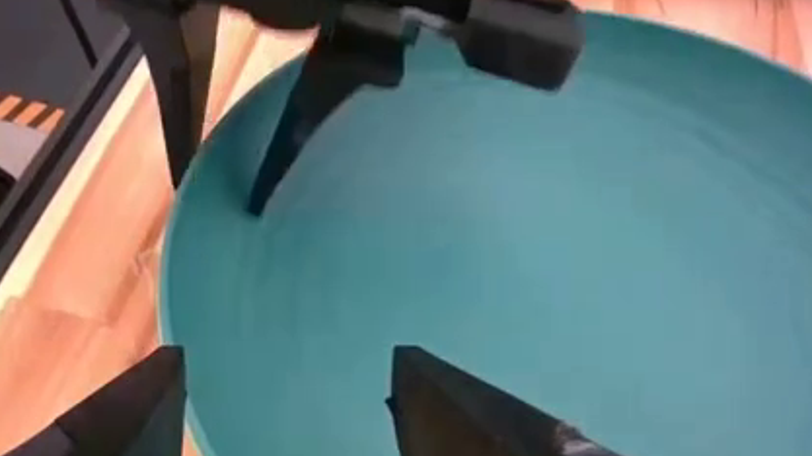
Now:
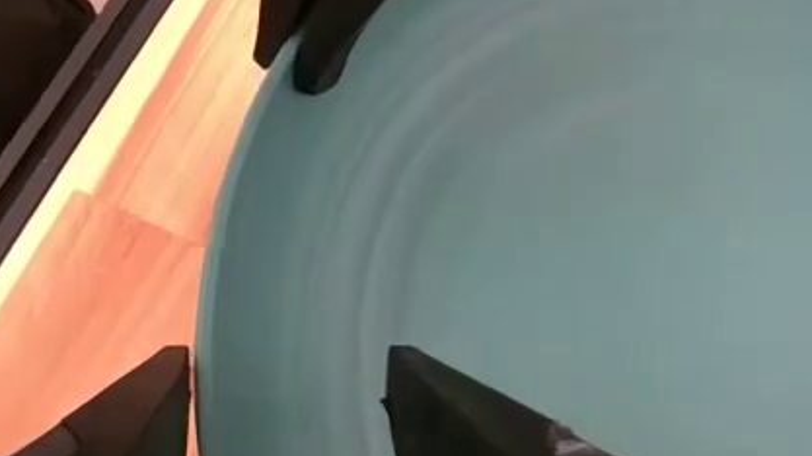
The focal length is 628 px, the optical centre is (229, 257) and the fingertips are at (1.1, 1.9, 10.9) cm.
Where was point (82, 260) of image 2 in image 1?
[16, 346]
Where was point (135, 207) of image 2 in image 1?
[54, 303]
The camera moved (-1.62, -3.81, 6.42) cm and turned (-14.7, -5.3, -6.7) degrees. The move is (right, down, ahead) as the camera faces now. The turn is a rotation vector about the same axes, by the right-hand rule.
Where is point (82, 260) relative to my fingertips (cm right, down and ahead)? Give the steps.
Match in image 1: (16, 346)
Lens distortion: small
Without the rotation = (16, 346) rotated by (14.7, 5.3, 6.7) degrees = (80, 162)
Parallax in y = 162 - 260 = -98 px
Pixels from centre = 162 - 257 = -95 px
Depth = (focal length * move down - pixels from centre * move ahead) / parallax = (628 * (-3.81) - (-95) * 6.42) / (-98) = (-2392.68 - (-609.9)) / (-98) = -1782.78 / (-98) = 18.2 cm
Right of the camera = (x - centre x) * depth / focal length = (82 - 229) * 18.2 / 628 = -4.3 cm
Down from the camera = (y - centre y) * depth / focal length = (260 - 257) * 18.2 / 628 = 0.1 cm
Offset = (right, down, depth) - fingertips = (-4.3, 0.1, 18.2) - (1.1, 1.9, 10.9) = (-5.4, -1.8, 7.3) cm
Is that point where the fingertips would close? no
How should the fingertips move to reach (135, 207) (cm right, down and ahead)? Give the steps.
Match in image 1: (54, 303)
Lens distortion: small
Without the rotation = (54, 303) rotated by (14.7, 5.3, 6.7) degrees = (118, 124)
Parallax in y = 124 - 207 = -83 px
Pixels from centre = 124 - 257 = -133 px
Depth = (focal length * move down - pixels from centre * move ahead) / parallax = (628 * (-3.81) - (-133) * 6.42) / (-83) = (-2392.68 - (-853.86)) / (-83) = -1538.82 / (-83) = 18.5 cm
Right of the camera = (x - centre x) * depth / focal length = (135 - 229) * 18.5 / 628 = -2.8 cm
Down from the camera = (y - centre y) * depth / focal length = (207 - 257) * 18.5 / 628 = -1.5 cm
Offset = (right, down, depth) - fingertips = (-2.8, -1.5, 18.5) - (1.1, 1.9, 10.9) = (-3.9, -3.4, 7.6) cm
Is that point where the fingertips would close? no
